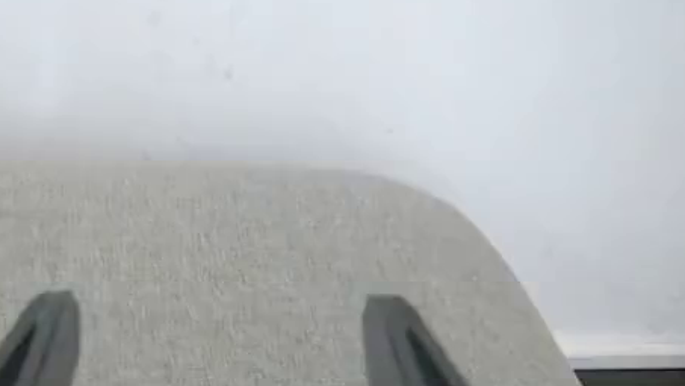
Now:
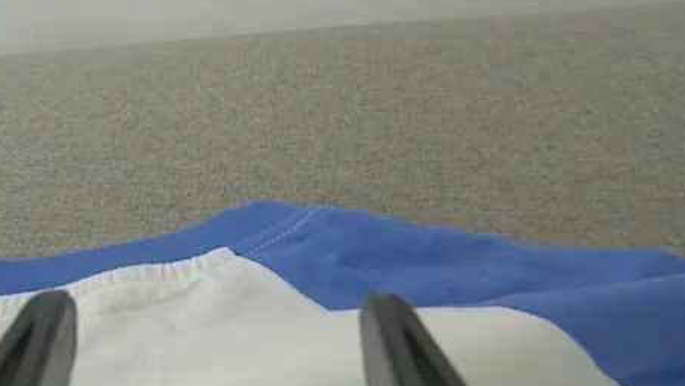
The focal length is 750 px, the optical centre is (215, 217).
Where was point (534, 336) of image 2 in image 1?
out of view
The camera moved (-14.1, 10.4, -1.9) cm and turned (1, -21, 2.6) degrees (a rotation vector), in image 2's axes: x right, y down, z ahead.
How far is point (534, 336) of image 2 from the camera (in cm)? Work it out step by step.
Same point in image 1: out of view, so can't triangulate
Depth by eye ≈ 18.9 cm
